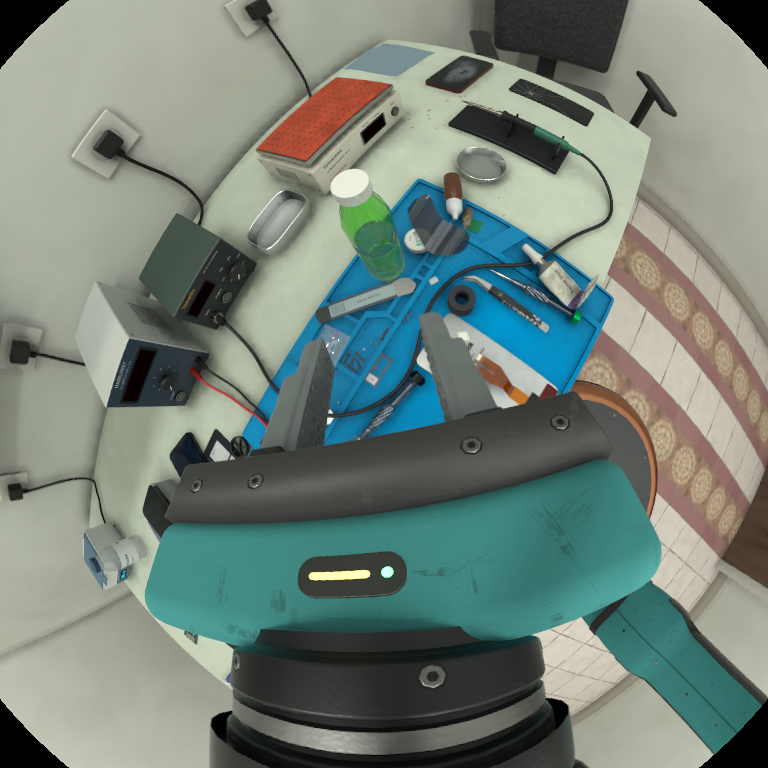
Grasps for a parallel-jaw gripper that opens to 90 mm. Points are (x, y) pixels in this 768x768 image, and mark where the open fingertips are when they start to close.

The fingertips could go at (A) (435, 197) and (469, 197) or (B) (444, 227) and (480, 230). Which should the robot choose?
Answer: A

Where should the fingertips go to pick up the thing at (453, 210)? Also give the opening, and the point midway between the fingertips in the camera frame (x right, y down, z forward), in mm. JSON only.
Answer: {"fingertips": [[434, 198], [471, 200]], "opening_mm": 49, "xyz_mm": [89, -240, 332]}

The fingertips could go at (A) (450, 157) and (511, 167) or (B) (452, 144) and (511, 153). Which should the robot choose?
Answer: A

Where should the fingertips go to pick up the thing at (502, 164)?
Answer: [[452, 157], [510, 166]]

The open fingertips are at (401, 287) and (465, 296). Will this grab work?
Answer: No

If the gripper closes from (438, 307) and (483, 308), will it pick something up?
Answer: Yes

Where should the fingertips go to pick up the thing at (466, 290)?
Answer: [[439, 298], [482, 308]]

